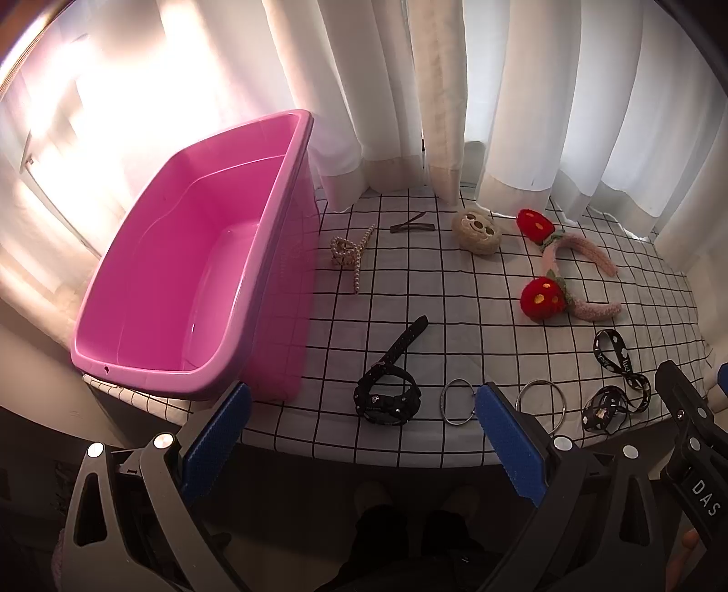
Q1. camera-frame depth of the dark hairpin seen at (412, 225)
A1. about 415mm

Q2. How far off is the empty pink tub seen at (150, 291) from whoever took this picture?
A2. about 300mm

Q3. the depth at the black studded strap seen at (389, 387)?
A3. about 308mm

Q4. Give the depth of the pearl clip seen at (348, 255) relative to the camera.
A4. about 370mm

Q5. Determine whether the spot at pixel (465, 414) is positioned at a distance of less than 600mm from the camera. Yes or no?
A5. yes

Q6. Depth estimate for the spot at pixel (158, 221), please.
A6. about 309mm

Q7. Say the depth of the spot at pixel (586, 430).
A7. about 238mm

